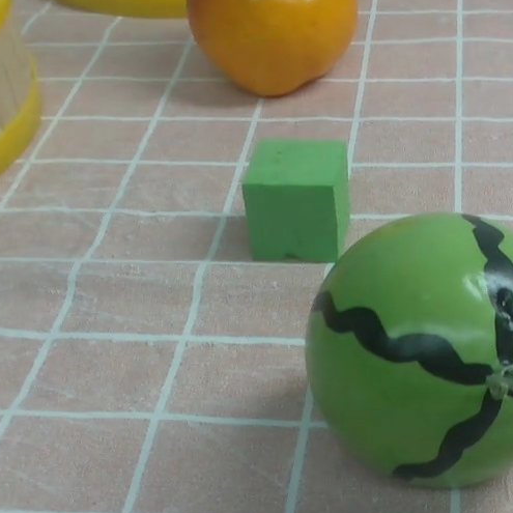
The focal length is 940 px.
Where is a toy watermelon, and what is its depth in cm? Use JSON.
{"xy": [444, 328], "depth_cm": 23.1}
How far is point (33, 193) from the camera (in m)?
0.424
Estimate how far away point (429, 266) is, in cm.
23.5
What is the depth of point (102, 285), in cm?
37.0
